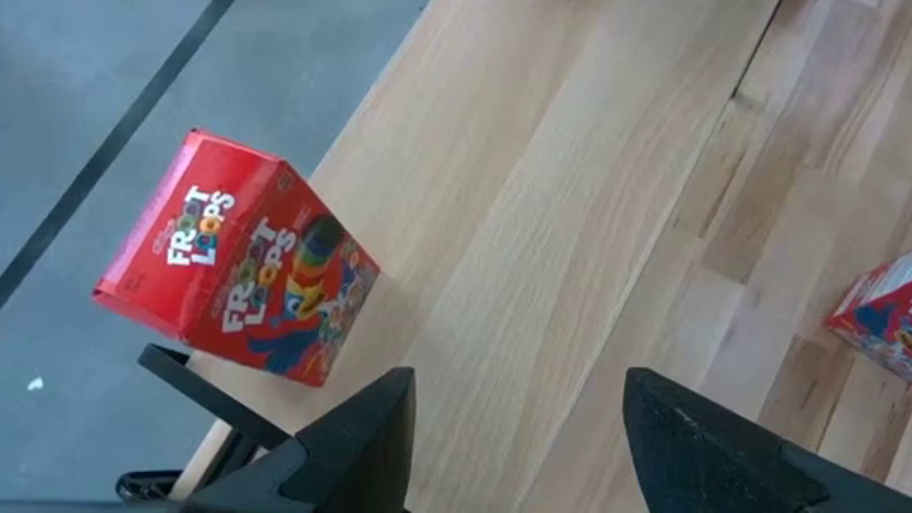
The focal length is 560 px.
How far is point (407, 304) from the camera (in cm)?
30.0
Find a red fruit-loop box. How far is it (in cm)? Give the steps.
Position in the image: (242, 273)
Opposite edges: (202, 349), (293, 170)
Apparent span = √((293 − 202)² + (349 − 170)²) = 201 px
Actual span ≈ 7.1 cm
Distance = focal length × actual span / apparent span = 560 × 7.1 / 201 = 19.8 cm
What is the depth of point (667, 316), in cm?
42.8
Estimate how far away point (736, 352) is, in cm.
41.3
